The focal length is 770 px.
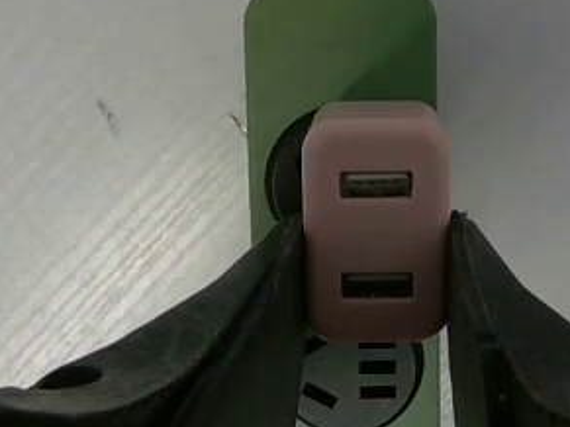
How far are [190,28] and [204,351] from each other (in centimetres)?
13.6

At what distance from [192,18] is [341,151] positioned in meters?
0.089

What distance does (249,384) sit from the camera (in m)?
0.087

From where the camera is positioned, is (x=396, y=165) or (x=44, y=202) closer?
(x=396, y=165)

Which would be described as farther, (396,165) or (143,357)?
(396,165)

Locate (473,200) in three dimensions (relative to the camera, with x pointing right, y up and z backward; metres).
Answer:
(0.052, 0.003, -0.208)

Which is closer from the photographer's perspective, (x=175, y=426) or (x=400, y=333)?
(x=175, y=426)

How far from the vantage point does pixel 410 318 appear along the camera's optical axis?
13.9cm

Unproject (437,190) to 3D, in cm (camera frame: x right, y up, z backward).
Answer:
(2.7, 0.4, -13.5)

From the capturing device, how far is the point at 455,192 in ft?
0.682

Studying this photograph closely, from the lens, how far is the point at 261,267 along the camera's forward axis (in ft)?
0.392

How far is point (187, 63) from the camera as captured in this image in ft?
0.688

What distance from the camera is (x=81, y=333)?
0.228m

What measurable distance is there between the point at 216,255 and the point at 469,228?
98mm

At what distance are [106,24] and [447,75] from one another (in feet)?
0.301

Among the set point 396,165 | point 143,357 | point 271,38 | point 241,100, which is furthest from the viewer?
point 241,100

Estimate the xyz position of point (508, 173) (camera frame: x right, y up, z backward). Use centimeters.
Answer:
(6.1, 1.1, -20.5)

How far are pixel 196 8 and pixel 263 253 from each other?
0.334 ft

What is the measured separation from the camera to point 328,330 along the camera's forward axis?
14.1 centimetres

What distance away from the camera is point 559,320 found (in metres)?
0.094

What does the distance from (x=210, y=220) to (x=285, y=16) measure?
6.5 cm

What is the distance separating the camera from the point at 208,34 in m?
0.207

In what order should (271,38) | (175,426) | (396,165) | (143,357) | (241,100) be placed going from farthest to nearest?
(241,100), (271,38), (396,165), (143,357), (175,426)
